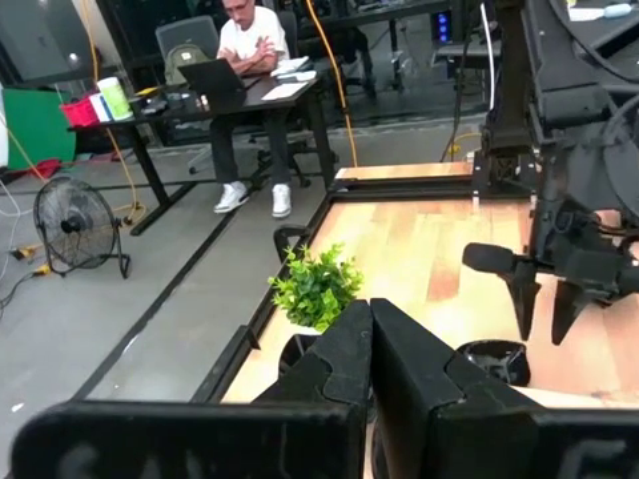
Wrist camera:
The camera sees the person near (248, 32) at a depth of 2.4 meters.
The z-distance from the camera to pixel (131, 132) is 2.9 meters.
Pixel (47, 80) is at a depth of 3.8 meters.
